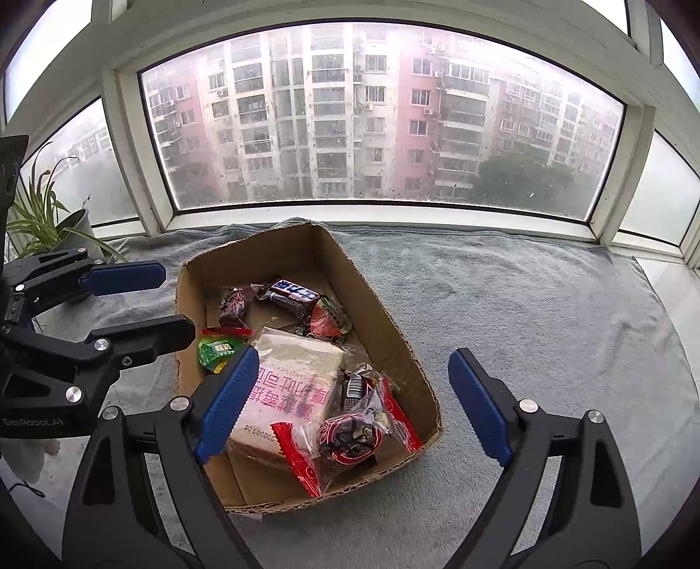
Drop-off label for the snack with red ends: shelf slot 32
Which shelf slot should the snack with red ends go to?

It should go to shelf slot 32.

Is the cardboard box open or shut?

The cardboard box is open at the top.

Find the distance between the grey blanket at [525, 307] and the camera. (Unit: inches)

approximately 11.2 inches

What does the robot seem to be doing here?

It seems to be picking up or placing packaged snacks in a cardboard box.

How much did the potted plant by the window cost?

I can't tell the plant's price from a photo.

